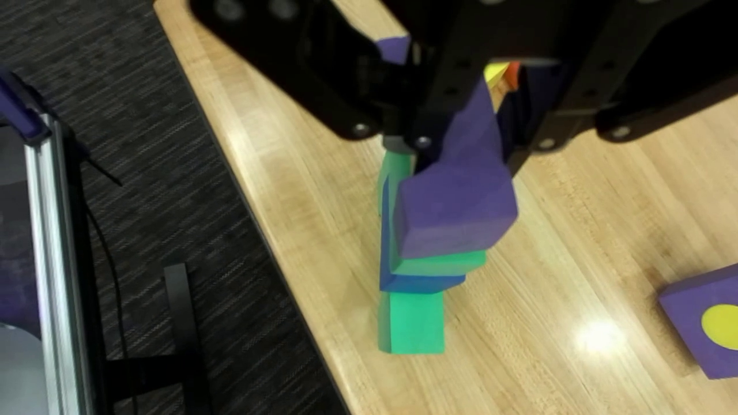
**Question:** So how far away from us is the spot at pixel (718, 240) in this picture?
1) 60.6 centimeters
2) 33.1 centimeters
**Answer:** 2

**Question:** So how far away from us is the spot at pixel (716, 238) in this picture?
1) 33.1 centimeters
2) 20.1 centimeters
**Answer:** 1

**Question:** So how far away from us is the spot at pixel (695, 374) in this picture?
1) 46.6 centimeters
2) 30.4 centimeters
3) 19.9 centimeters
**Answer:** 2

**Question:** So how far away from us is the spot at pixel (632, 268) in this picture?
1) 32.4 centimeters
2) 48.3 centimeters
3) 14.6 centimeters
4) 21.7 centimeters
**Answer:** 1

